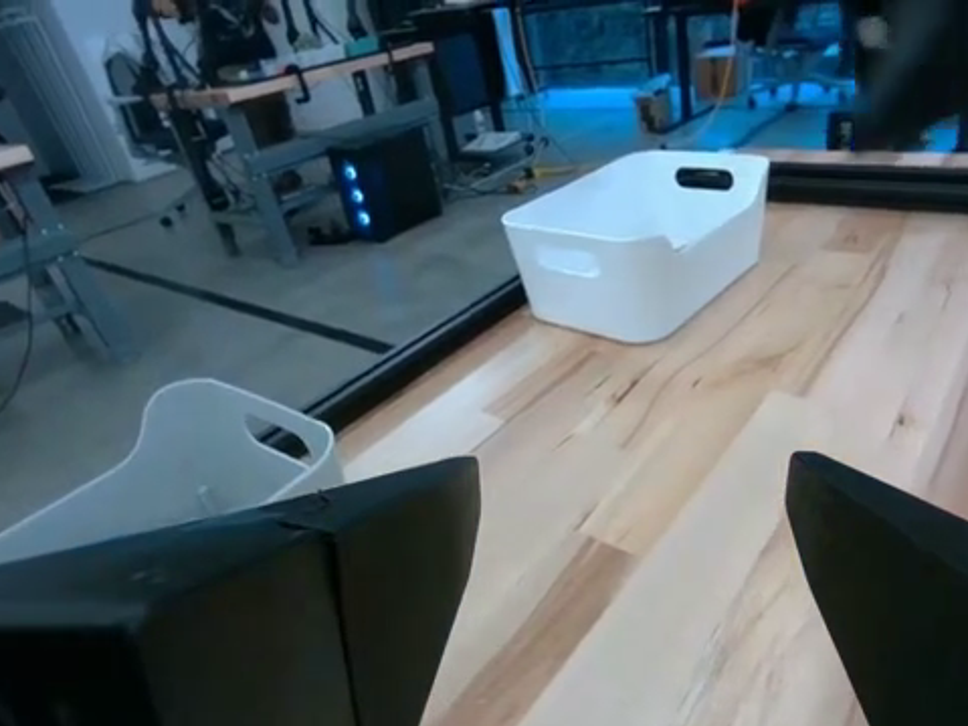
To bring the tool in line with the white bin near (637,239), nudge it right.
The straight-line distance between the gripper tips and the grey bin near (201,456) is 30.7 cm.
The depth of the white bin near (637,239) is 41.7 cm.
